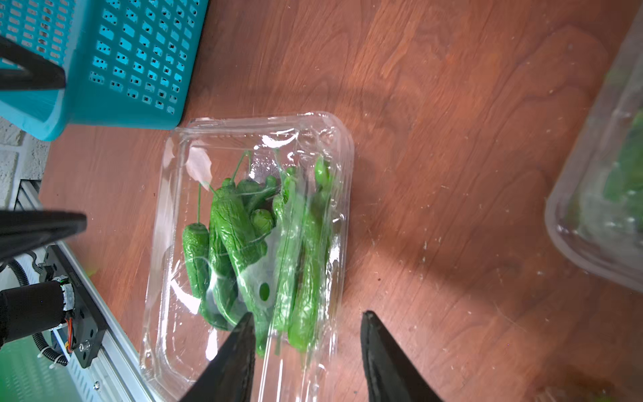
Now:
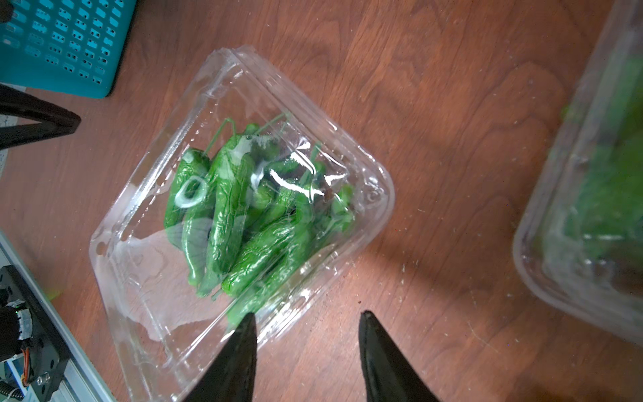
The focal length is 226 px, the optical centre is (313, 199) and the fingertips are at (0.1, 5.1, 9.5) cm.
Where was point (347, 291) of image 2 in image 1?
[366, 269]
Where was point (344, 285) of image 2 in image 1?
[364, 263]
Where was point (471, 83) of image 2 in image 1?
[502, 53]
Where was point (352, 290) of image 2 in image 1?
[371, 268]
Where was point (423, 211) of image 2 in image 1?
[446, 187]
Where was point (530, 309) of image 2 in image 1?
[563, 288]
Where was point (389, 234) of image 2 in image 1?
[411, 212]
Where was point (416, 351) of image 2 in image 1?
[437, 329]
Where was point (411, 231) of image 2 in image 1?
[434, 208]
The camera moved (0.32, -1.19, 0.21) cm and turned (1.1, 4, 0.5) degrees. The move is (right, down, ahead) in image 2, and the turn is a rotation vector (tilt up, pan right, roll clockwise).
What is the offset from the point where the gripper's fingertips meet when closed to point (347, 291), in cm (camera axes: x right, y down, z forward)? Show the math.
Match in image 1: (366, 269)
Lens distortion: small, but non-square pixels can throw off triangulation
Depth by eye: about 15.7 cm
Right of the camera: about 2.3 cm
Down from the camera: about 6.0 cm
Offset = (right, down, depth) - fingertips = (2.3, 6.0, 15.7) - (0.1, 5.1, 9.5) = (2.2, 0.9, 6.2) cm
Would the fingertips close on that exact spot? no
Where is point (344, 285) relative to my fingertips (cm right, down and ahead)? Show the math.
Match in image 1: (364, 263)
Lens distortion: small, but non-square pixels can throw off triangulation
Depth by eye: about 15.8 cm
Right of the camera: about 2.2 cm
Down from the camera: about 5.6 cm
Offset = (right, down, depth) - fingertips = (2.2, 5.6, 15.8) - (0.1, 5.1, 9.5) = (2.1, 0.5, 6.3) cm
Would the fingertips close on that exact spot? no
